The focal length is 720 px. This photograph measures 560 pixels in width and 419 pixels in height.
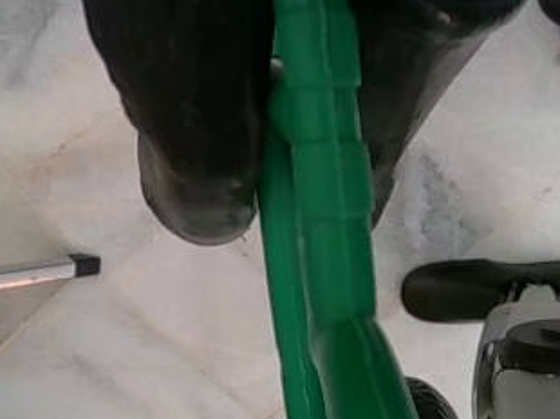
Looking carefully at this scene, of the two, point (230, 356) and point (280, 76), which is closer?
point (280, 76)

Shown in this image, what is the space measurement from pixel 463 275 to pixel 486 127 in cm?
15.1

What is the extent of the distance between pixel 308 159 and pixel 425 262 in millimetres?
730

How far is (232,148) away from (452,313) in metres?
0.703

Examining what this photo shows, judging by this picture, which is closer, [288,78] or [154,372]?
[288,78]

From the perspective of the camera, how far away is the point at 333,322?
62mm

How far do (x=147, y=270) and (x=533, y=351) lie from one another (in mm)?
527

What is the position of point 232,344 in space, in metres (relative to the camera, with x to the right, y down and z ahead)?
(-0.056, 0.158, 0.828)

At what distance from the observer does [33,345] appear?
864mm

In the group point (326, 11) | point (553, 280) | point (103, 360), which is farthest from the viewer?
point (103, 360)

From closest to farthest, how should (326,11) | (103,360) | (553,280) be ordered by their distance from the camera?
1. (326,11)
2. (553,280)
3. (103,360)

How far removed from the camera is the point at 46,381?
870 mm

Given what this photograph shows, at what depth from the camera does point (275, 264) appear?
0.076 m

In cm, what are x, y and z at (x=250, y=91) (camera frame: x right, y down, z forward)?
(-0.3, -1.1, 6.8)

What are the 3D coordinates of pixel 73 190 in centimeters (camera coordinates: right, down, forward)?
(-24.0, -2.1, 82.4)

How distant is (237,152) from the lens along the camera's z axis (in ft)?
0.240

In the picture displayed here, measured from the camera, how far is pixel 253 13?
0.064 metres

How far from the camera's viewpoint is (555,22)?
0.716 meters

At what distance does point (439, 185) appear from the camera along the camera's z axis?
75.7 cm

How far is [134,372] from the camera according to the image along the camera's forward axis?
0.852 m

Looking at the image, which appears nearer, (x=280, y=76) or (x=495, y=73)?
(x=280, y=76)

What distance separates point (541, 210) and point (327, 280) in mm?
735

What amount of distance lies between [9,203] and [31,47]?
0.183 meters
